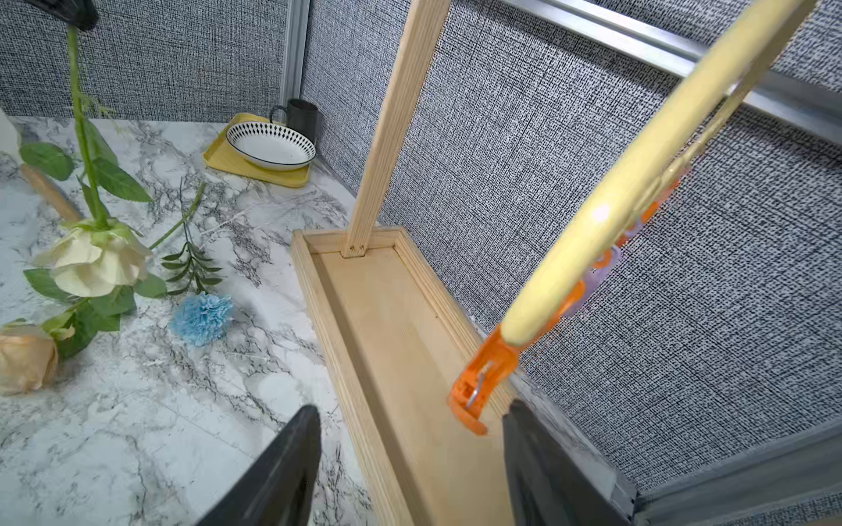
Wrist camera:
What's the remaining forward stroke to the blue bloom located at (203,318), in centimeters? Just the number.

23.7

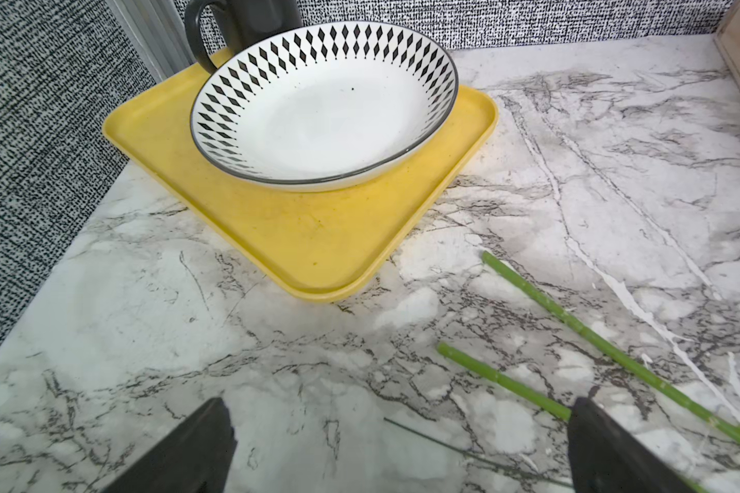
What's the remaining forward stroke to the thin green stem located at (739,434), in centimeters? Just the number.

3.0

